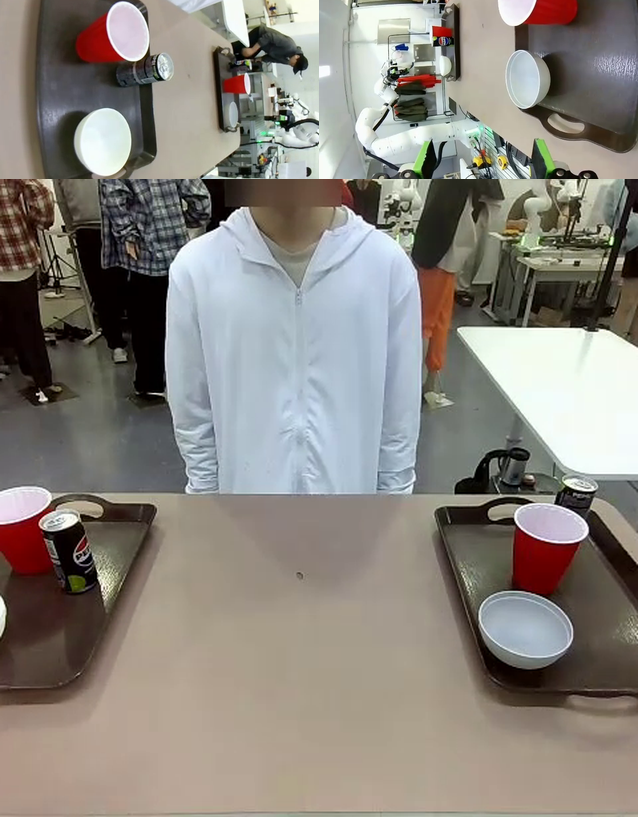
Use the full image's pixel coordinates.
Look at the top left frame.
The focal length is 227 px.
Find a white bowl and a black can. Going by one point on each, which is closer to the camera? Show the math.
White bowl: pixel (103, 141), depth ≈ 37.4 cm
Black can: pixel (145, 69), depth ≈ 44.8 cm
Comparison: 37.4 < 44.8
Closer: white bowl
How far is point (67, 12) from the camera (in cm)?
36.2
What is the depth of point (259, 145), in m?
2.80
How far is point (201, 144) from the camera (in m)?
0.87
